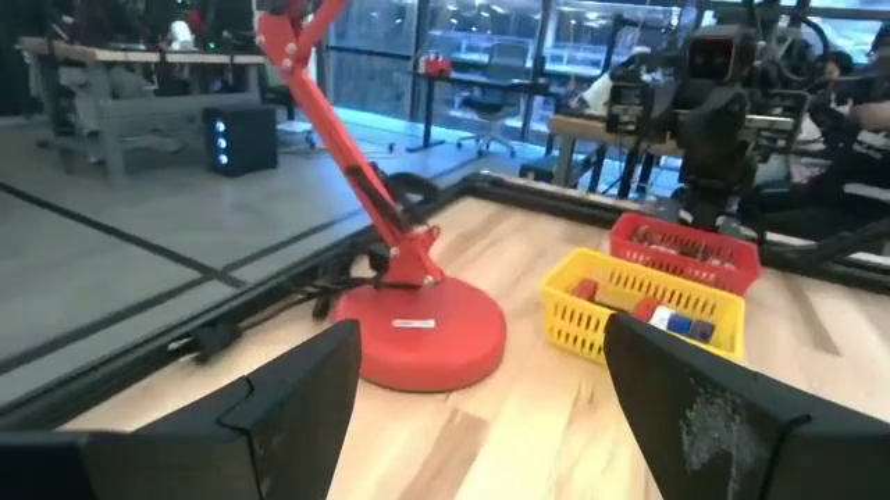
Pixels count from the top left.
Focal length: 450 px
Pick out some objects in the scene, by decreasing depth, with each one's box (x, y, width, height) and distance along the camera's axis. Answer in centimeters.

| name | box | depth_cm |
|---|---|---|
| office chair | [458, 43, 72, 114] | 402.3 |
| black computer tower | [203, 104, 75, 74] | 357.0 |
| red block | [572, 278, 26, 22] | 43.8 |
| red block | [633, 297, 28, 25] | 40.8 |
| yellow plastic basket | [542, 249, 202, 115] | 36.9 |
| red desk lamp | [257, 0, 249, 392] | 35.1 |
| wooden workbench | [67, 199, 823, 301] | 31.4 |

